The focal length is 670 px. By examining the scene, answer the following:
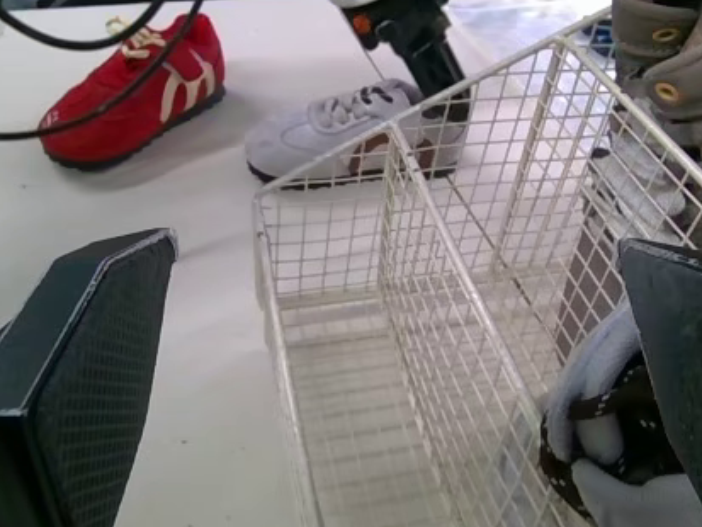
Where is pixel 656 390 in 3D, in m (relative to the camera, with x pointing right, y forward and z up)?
(0.042, 0.093, -0.017)

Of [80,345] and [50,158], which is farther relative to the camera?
[50,158]

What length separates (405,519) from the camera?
28.4 cm

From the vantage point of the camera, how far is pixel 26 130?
479 millimetres

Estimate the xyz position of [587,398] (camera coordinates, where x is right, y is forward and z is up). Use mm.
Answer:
(65, 184, -37)

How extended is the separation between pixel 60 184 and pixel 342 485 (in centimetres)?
28.2

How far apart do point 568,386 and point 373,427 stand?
0.146 metres

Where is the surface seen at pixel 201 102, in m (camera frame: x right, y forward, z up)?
(-0.115, 0.499, 0.123)

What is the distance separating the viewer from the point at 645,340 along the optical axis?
0.097m

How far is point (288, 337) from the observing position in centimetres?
35.3

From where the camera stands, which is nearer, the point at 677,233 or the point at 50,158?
the point at 677,233

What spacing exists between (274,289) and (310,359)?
6.1cm

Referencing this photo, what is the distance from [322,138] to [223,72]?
0.415 ft

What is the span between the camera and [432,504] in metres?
0.290

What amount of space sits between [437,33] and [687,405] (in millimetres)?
340

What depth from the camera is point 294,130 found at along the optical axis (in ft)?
1.503

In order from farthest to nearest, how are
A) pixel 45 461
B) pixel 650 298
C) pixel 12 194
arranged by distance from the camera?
pixel 12 194
pixel 650 298
pixel 45 461

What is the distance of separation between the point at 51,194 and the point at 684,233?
376 mm

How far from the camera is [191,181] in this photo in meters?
0.445

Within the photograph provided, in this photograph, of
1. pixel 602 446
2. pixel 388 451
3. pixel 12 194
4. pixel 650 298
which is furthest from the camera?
pixel 12 194

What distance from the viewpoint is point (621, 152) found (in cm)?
25.9

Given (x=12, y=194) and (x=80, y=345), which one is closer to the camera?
(x=80, y=345)

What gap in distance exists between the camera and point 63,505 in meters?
0.065
